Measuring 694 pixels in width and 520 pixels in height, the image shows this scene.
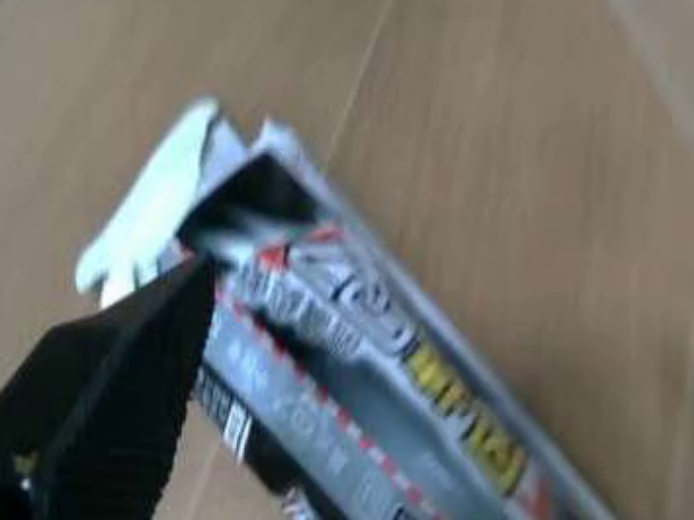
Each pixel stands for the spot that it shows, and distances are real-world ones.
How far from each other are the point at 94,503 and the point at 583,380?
0.163 m

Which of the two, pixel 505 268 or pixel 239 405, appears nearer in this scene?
pixel 239 405

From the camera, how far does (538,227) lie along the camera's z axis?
22.0 centimetres

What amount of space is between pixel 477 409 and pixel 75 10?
0.668ft

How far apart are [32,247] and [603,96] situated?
0.214 meters

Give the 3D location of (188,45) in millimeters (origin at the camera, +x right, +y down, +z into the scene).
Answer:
(-61, -63, 256)

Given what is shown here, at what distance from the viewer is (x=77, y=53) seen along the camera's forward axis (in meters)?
0.258

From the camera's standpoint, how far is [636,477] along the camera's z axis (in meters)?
0.189

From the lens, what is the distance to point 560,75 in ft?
0.790

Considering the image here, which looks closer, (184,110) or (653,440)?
(653,440)

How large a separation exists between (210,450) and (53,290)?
0.071 metres

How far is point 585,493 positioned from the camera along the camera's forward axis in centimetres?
17.1

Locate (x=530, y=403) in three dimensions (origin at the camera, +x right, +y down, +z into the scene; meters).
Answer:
(0.060, 0.035, 0.199)

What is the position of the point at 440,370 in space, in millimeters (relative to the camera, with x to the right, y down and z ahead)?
(27, 23, 174)

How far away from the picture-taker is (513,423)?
0.174 metres

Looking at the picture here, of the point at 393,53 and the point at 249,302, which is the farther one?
the point at 393,53

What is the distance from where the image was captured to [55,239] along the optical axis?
0.760ft

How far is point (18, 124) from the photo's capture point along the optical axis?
0.249m

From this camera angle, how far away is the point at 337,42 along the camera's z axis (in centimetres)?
25.3

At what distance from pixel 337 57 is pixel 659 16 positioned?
5.29 inches

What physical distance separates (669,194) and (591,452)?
8.2 centimetres
